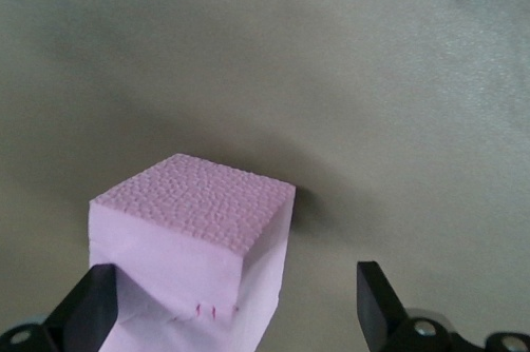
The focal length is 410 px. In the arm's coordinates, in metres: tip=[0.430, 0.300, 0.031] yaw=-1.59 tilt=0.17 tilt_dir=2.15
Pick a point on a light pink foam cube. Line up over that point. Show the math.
Light pink foam cube: pixel (192, 231)
Going straight down, the gripper lands at: (237, 268)
Error right in the picture ≈ -0.010 m
Error up in the picture ≈ 0.029 m
Picture right, in the arm's axes = (cos(yaw), sin(yaw)) = (cos(-1.59), sin(-1.59)) = (-0.019, -1.000)
Picture up, in the arm's axes = (-sin(yaw), cos(yaw)) = (1.000, -0.019)
Move = error right * picture right + error up * picture up = -0.010 * (-0.019, -1.000) + 0.029 * (1.000, -0.019) = (0.029, 0.009) m
New position = tip + move = (0.430, 0.300) + (0.029, 0.009) = (0.459, 0.309) m
Distance to move = sqrt(0.029^2 + 0.009^2) = 0.030 m
Already lined up (within 0.02 m)? 0.030 >= 0.02, so no
